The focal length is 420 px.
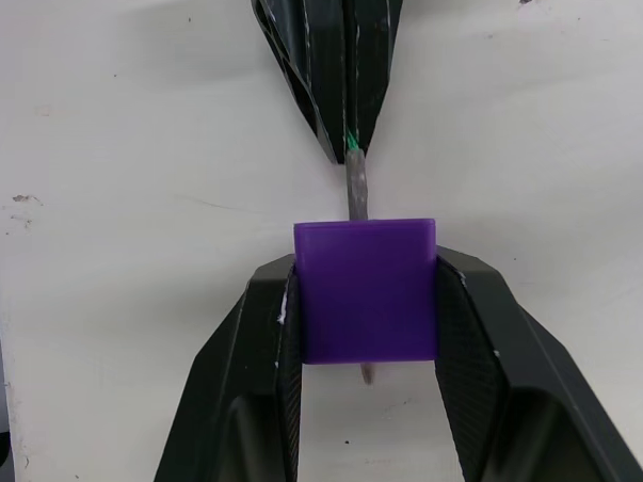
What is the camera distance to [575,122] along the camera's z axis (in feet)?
0.40

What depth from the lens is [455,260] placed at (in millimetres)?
84

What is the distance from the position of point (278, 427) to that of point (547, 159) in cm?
10.6

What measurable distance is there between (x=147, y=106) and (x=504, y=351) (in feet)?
0.36

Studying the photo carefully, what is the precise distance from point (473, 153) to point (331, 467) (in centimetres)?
9.2

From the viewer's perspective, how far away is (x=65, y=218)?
0.11 m

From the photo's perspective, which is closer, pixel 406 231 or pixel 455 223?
pixel 406 231

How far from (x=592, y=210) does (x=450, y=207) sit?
42 mm

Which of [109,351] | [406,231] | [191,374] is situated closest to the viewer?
[191,374]

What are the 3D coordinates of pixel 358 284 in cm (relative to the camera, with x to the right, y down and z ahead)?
(0.8, 0.9, 8.5)

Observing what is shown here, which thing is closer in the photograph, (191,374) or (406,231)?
(191,374)

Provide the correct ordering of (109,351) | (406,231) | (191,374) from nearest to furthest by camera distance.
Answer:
(191,374)
(406,231)
(109,351)

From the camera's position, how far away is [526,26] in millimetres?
126

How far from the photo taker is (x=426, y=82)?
12.1 cm

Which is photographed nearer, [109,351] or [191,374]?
[191,374]

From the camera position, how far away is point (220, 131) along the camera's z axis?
118mm

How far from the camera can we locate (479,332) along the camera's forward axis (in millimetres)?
64

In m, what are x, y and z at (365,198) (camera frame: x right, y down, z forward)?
(0.011, -0.011, 0.107)

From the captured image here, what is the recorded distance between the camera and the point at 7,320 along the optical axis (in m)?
0.11

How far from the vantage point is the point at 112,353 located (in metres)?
0.11

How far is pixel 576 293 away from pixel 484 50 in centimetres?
7.6

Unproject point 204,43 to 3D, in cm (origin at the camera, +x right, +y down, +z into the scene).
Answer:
(-3.5, -5.8, 12.1)

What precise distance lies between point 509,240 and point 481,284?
49 mm
